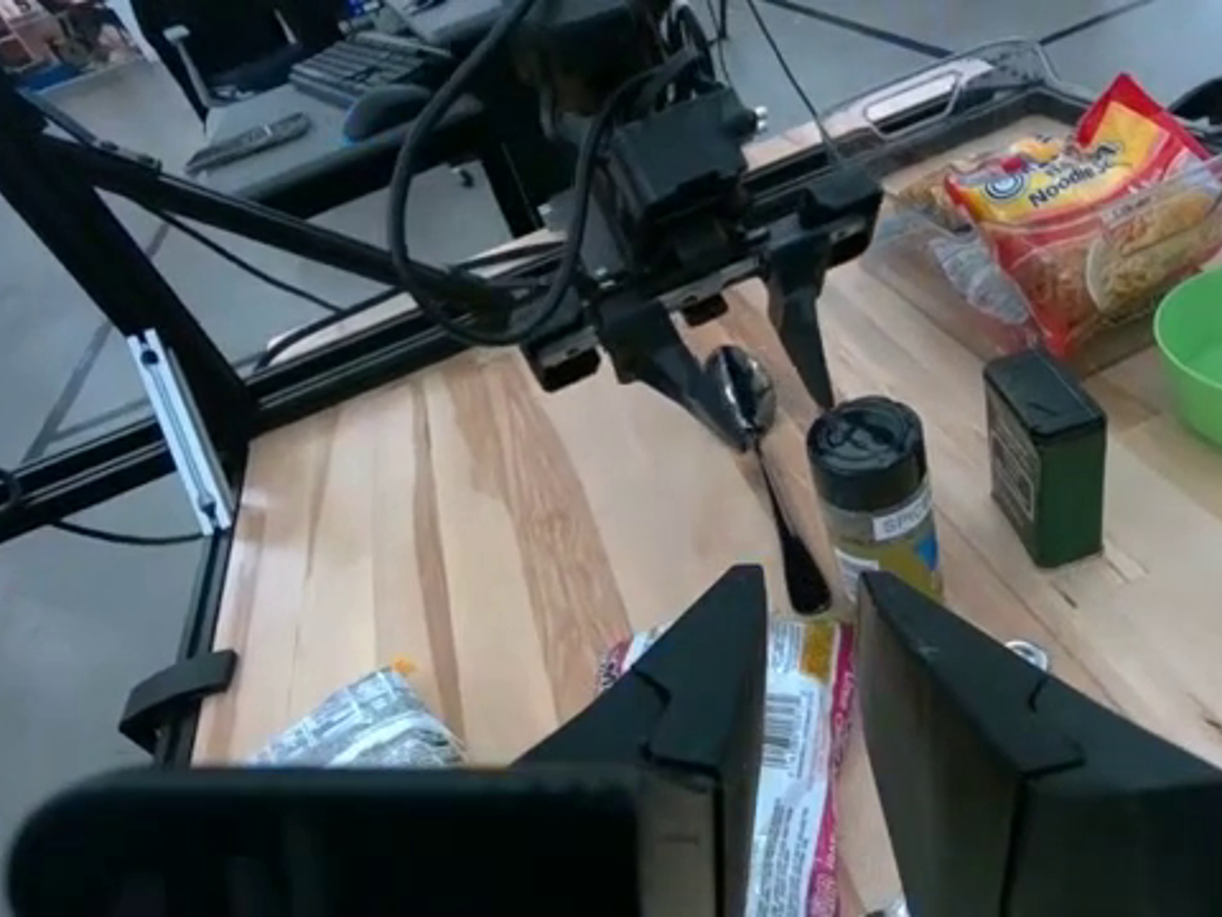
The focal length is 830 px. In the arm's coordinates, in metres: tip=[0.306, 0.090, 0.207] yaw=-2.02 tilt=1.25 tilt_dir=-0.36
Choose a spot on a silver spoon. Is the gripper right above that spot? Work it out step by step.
Silver spoon: at (800, 571)
Going straight down, the gripper lands: below the image
Offset right in the image ≈ -0.038 m
Offset up in the image ≈ 0.208 m
Image right, in the arm's axes = (cos(yaw), sin(yaw)) = (cos(-2.02), sin(-2.02)) = (-0.434, -0.901)
Image up, in the arm's axes = (-sin(yaw), cos(yaw)) = (0.901, -0.434)
Move = offset right · image right + offset up · image up = -0.038 · (-0.434, -0.901) + 0.208 · (0.901, -0.434) = (0.204, -0.056) m
New position = tip + move = (0.306, 0.090) + (0.204, -0.056) = (0.510, 0.034) m
Distance to move = √(0.204² + (-0.056)²) = 0.212 m
Lined up (within 0.02 m)? 0.212 ≥ 0.02, so no
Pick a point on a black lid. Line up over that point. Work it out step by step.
Black lid: at (869, 462)
Going straight down, the gripper lands: below the image
Offset right in the image ≈ 0.007 m
Offset up in the image ≈ 0.160 m
Image right, in the arm's axes = (cos(yaw), sin(yaw)) = (cos(-2.02), sin(-2.02)) = (-0.434, -0.901)
Image up, in the arm's axes = (-sin(yaw), cos(yaw)) = (0.901, -0.434)
Move = offset right · image right + offset up · image up = 0.007 · (-0.434, -0.901) + 0.160 · (0.901, -0.434) = (0.141, -0.076) m
New position = tip + move = (0.306, 0.090) + (0.141, -0.076) = (0.447, 0.014) m
Distance to move = √(0.141² + (-0.076)²) = 0.160 m
Lined up to begin with (within 0.02 m)? 0.160 ≥ 0.02, so no
